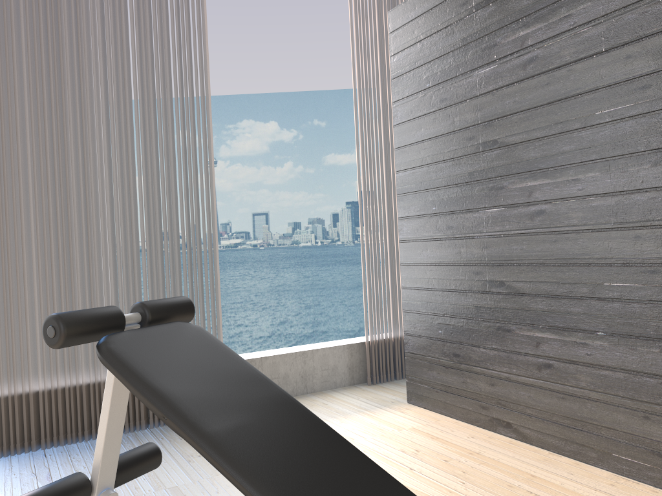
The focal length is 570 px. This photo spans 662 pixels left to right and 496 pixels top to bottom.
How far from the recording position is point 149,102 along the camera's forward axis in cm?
297

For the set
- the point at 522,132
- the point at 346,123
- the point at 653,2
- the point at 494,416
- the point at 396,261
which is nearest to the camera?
the point at 653,2

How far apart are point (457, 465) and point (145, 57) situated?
2.43 meters

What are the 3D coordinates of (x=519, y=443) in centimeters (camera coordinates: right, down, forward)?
(80, 83, 243)

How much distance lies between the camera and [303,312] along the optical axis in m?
32.3

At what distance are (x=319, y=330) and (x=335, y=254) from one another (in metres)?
4.40

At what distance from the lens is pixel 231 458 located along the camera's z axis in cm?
114

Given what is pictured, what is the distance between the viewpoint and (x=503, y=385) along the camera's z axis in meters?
2.52

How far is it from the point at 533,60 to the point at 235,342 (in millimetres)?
31267

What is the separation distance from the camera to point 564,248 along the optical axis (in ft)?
7.28

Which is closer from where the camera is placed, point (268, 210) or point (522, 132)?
point (522, 132)

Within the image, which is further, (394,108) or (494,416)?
(394,108)

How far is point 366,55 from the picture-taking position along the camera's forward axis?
3.68 meters

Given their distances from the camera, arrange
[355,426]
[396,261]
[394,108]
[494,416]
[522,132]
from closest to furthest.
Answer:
[522,132]
[494,416]
[355,426]
[394,108]
[396,261]

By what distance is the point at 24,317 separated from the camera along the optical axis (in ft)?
8.71

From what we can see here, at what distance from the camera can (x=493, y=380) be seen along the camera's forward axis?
257 cm

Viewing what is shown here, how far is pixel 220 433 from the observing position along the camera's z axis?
119 cm

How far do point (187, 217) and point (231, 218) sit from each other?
2977 centimetres

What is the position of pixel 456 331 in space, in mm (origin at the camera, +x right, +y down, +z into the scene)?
(604, 404, 2769)

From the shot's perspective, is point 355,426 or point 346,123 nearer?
point 355,426

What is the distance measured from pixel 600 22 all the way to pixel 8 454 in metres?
3.03

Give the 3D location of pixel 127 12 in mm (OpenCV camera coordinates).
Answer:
(-1040, -1202, 2924)

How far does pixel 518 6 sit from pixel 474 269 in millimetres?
1136
